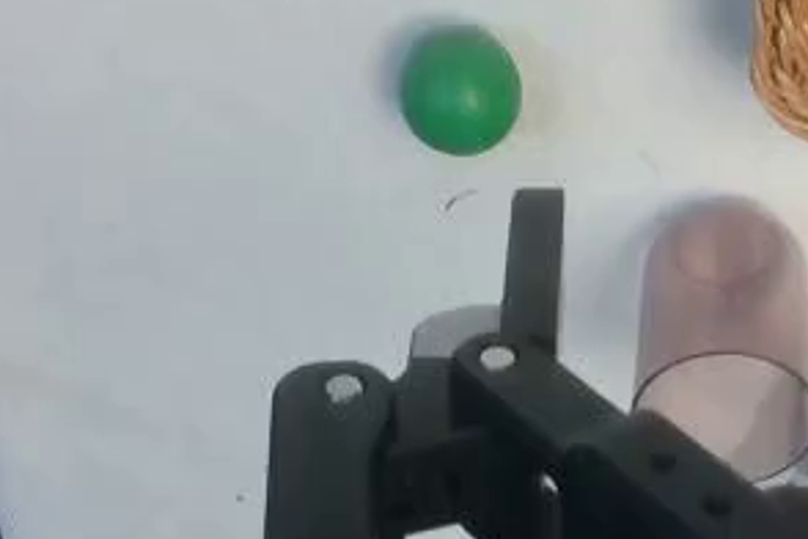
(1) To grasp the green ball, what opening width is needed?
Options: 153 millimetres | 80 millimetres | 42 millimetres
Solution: 42 millimetres
